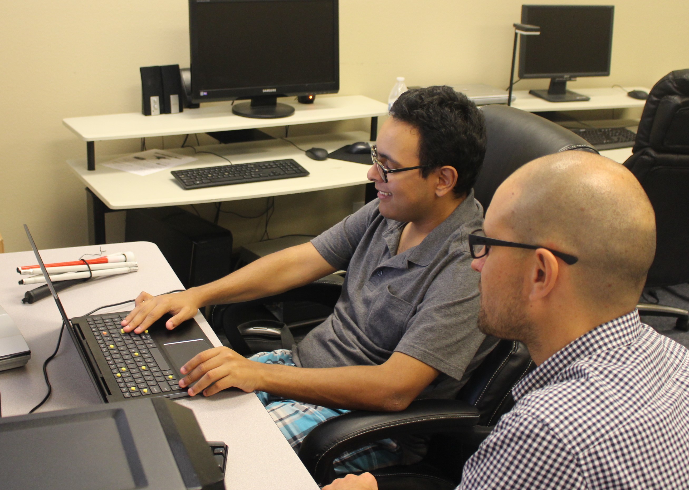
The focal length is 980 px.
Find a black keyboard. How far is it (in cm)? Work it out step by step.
Pixel: (240, 174)
Edges: (175, 178), (304, 168)
Size in the image = sqrt((304 - 175)^2 + (178 - 168)^2) = 129 px
Physical size ≈ 37.1 cm
Depth = focal length * physical size / size in the image = 980 * 37.1 / 129 = 281.8 cm
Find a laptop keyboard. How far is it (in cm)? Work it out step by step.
Pixel: (132, 358)
Edges: (93, 316), (165, 392)
Size in the image = sqrt((165 - 93)^2 + (392 - 316)^2) = 105 px
Physical size ≈ 17.7 cm
Depth = focal length * physical size / size in the image = 980 * 17.7 / 105 = 165.2 cm
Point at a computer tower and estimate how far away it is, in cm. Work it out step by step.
Pixel: (184, 242)
Edges: (127, 211), (229, 266)
Size in the image = sqrt((229 - 127)^2 + (266 - 211)^2) = 116 px
Physical size ≈ 33.6 cm
Depth = focal length * physical size / size in the image = 980 * 33.6 / 116 = 283.9 cm
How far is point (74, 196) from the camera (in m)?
3.073
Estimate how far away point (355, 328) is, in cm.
197.1
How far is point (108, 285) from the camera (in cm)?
194.4
